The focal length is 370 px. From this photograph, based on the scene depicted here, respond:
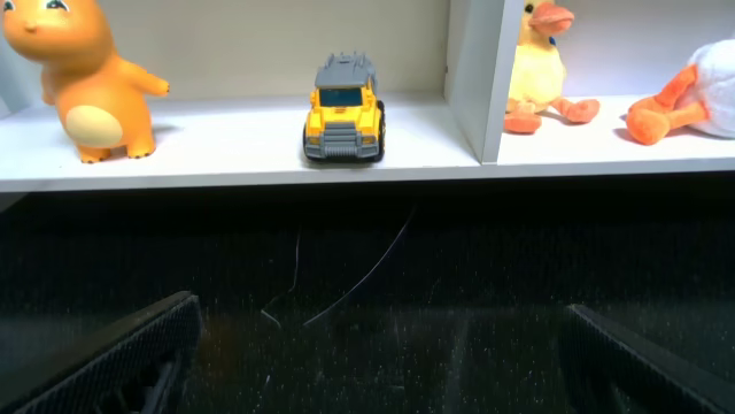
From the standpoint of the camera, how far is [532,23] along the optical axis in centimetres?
31.9

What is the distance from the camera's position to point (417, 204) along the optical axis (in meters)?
0.417

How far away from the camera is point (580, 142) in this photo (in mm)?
311

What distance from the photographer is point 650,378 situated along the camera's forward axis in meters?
0.068

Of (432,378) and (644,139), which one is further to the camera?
(644,139)

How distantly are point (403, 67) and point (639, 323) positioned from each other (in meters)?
0.331

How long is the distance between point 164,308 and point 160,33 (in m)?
0.431

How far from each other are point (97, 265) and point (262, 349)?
208 mm

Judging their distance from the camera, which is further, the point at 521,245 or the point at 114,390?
the point at 521,245

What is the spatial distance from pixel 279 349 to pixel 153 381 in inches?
7.70

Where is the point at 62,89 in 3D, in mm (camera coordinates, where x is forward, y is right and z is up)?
(289, -233, 93)

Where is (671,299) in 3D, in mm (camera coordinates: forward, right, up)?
(289, 245, -72)

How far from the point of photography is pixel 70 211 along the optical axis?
43.6 centimetres

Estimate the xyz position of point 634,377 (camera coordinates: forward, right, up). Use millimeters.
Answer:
(71, 53, -33)

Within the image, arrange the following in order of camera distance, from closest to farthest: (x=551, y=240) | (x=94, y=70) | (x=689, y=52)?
1. (x=94, y=70)
2. (x=551, y=240)
3. (x=689, y=52)

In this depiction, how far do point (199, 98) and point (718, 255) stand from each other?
560 millimetres

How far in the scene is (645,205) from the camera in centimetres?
40.0

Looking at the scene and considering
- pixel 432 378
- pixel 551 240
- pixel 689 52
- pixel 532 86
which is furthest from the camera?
pixel 689 52

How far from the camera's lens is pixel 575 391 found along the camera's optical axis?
8.8cm

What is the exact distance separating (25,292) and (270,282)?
0.220 m

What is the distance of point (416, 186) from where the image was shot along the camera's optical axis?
1.471 feet

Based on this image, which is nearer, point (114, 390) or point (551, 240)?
point (114, 390)

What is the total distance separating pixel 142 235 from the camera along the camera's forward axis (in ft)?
1.287
